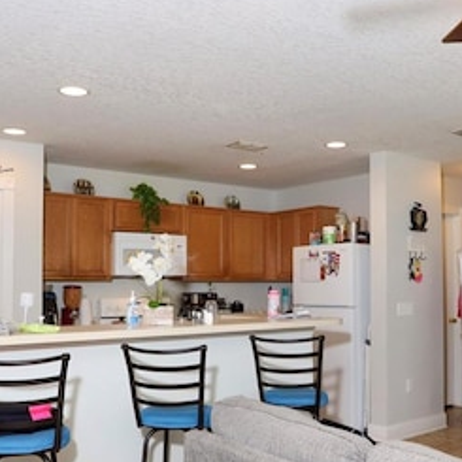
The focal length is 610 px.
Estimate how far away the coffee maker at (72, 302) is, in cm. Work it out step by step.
Endpoints: (73, 284), (70, 325)
Physical size ≈ 37.9 cm
Size in pixels = √((73 - 70)² + (325 - 284)²) = 41 px
Depth = focal length × physical size / size in pixels = 610 × 37.9 / 41 = 563.9 cm
